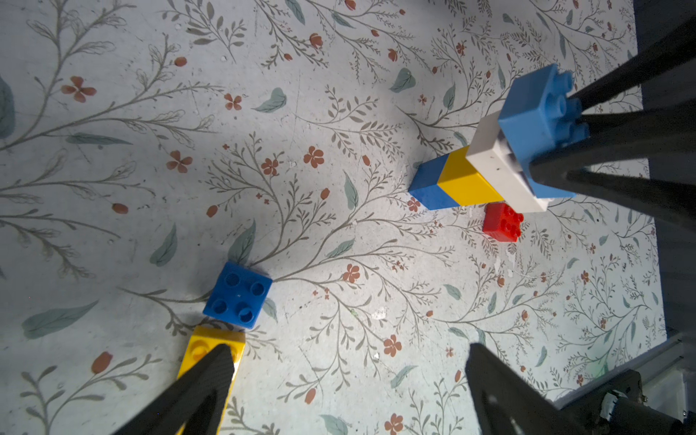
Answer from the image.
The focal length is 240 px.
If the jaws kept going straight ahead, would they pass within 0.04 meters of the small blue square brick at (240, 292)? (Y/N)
N.
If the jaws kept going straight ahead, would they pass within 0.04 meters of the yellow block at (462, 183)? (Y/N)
N.
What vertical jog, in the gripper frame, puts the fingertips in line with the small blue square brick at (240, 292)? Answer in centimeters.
2.2 centimeters down.
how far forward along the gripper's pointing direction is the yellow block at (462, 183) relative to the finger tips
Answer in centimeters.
11.0 centimeters.
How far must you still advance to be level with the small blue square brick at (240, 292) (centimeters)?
5.6 centimeters.
